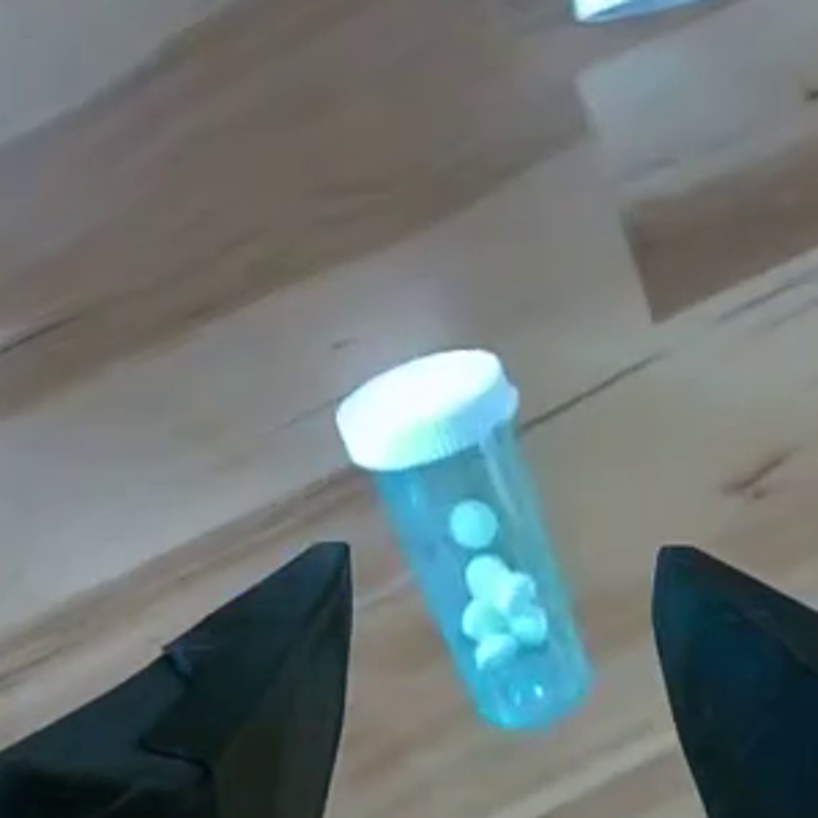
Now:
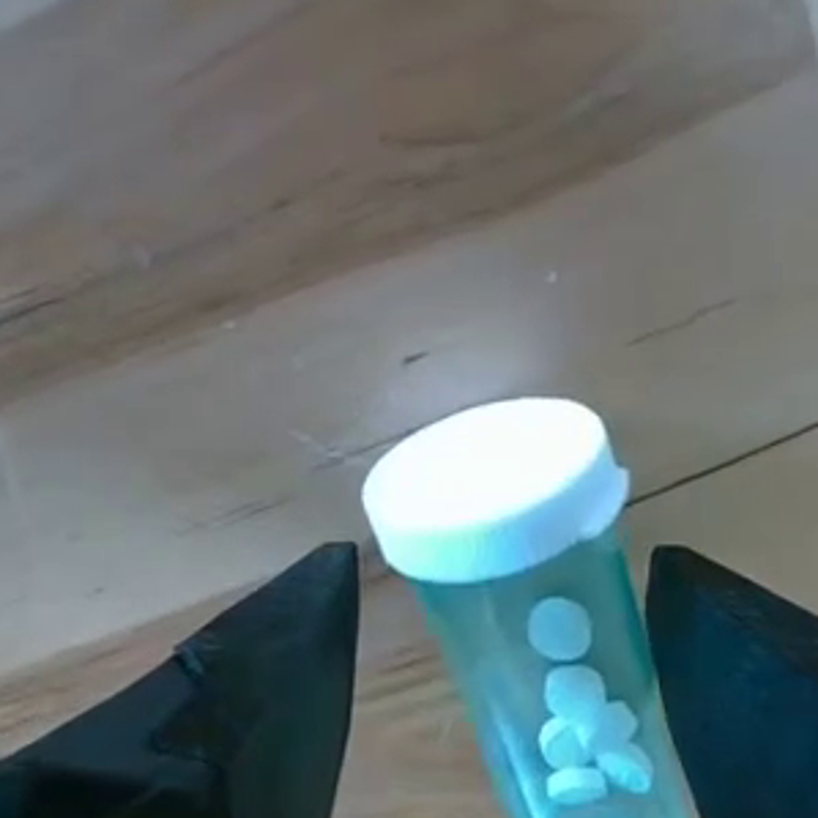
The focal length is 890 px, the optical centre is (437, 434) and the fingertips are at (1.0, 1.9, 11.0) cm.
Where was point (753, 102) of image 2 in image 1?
[555, 159]
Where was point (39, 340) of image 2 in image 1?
[66, 347]
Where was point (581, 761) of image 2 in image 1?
[498, 628]
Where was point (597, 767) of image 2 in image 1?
[510, 631]
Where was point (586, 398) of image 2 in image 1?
[483, 347]
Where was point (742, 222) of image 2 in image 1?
[556, 239]
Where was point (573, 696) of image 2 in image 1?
[488, 577]
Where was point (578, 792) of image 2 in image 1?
[498, 656]
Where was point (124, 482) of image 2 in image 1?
[133, 454]
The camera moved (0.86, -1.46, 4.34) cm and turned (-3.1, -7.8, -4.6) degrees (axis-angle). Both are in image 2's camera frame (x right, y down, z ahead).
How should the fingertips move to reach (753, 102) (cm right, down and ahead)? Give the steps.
In image 1: (555, 159)
Lens distortion: small
Without the rotation = (555, 159) rotated by (3.1, 7.8, 4.6) degrees = (710, 112)
Shift in x = 710 - 753 = -43 px
Pixels from centre = 710 - 437 = 273 px
Depth = (focal length · move right - pixels from centre · move ahead) / shift = (890 · 0.86 - 273 · 4.34) / (-43) = (765.4 - 1184.82) / (-43) = -419.42 / (-43) = 9.8 cm
Right of the camera = (x - centre x) · depth / focal length = (753 - 437) · 9.8 / 890 = 3.5 cm
Down from the camera = (y - centre y) · depth / focal length = (102 - 434) · 9.8 / 890 = -3.7 cm
From the fingertips = (right, down, depth) - fingertips = (3.5, -3.7, 9.8) - (1.0, 1.9, 11.0) = (2.5, -5.6, -1.2) cm
Between the fingers? no
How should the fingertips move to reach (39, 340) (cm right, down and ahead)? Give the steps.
In image 1: (66, 347)
Lens distortion: small
Without the rotation = (66, 347) rotated by (3.1, 7.8, 4.6) degrees = (209, 279)
Shift in x = 209 - 39 = 170 px
Pixels from centre = 209 - 437 = -228 px
Depth = (focal length · move right - pixels from centre · move ahead) / shift = (890 · 0.86 - (-228) · 4.34) / 170 = (765.4 - (-989.52)) / 170 = 1754.92 / 170 = 10.3 cm
Right of the camera = (x - centre x) · depth / focal length = (39 - 437) · 10.3 / 890 = -4.6 cm
Down from the camera = (y - centre y) · depth / focal length = (340 - 434) · 10.3 / 890 = -1.1 cm
From the fingertips = (right, down, depth) - fingertips = (-4.6, -1.1, 10.3) - (1.0, 1.9, 11.0) = (-5.6, -3.0, -0.7) cm
Between the fingers? no
